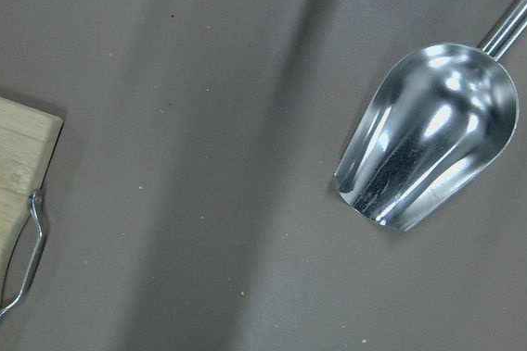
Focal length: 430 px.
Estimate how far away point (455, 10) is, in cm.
34.0
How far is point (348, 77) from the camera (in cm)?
34.0
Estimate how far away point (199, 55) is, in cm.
34.6
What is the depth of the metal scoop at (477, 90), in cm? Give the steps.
True size ~ 8.0 cm
Endpoints: (437, 44), (513, 132)
Size in pixels = sqrt((513 - 437)**2 + (132 - 44)**2) = 116 px
Depth = focal length * true size / size in pixels = 430 * 8.0 / 116 = 29.7 cm
